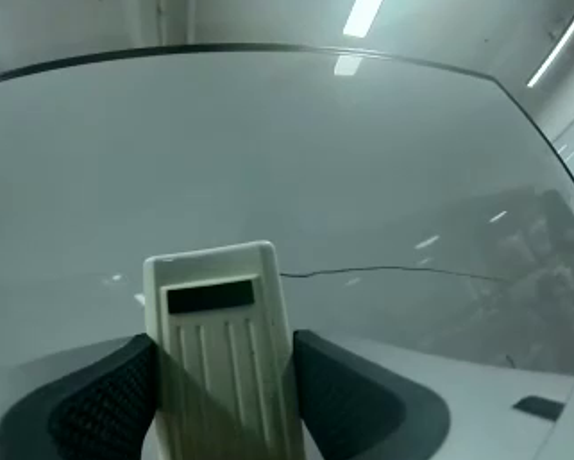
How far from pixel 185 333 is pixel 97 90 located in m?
0.287

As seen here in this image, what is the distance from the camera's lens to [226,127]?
0.241 metres

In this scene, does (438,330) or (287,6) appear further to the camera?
(287,6)

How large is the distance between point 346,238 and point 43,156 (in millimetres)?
276

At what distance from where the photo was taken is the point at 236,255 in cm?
9.8

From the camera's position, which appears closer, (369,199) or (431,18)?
(369,199)

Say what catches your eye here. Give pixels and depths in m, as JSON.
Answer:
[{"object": "eraser", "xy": [219, 380], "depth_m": 0.084}]

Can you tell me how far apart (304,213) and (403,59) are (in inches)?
16.58

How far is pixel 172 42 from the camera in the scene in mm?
1630

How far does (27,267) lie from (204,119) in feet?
0.668

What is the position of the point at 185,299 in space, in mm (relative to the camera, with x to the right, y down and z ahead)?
(-35, 26, 90)

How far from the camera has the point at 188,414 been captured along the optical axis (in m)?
0.077

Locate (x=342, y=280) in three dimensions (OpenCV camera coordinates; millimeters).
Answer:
(41, 37, 204)

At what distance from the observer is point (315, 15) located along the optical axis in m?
2.077

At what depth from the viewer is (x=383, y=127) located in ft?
1.016

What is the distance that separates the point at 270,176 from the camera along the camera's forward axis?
0.229 metres

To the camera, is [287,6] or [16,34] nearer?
[16,34]

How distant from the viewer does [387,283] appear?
0.704 feet
